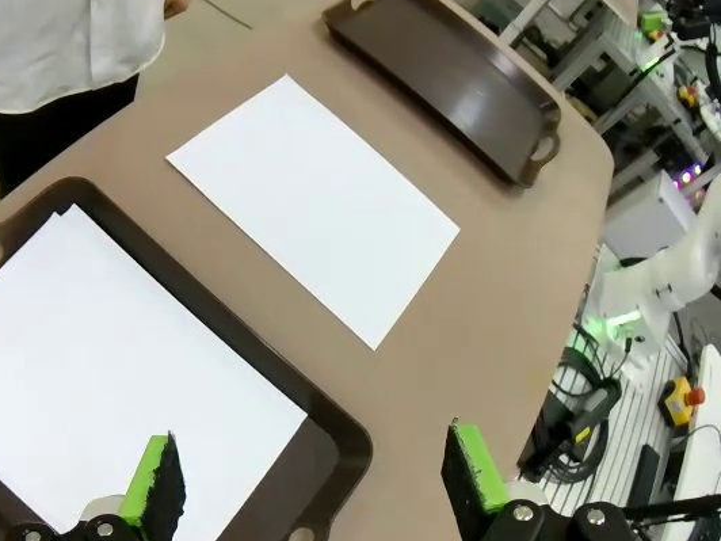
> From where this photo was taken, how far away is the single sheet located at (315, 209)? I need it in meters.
I'd say 0.525 meters.
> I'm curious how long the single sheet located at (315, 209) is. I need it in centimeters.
close to 29.6 centimeters
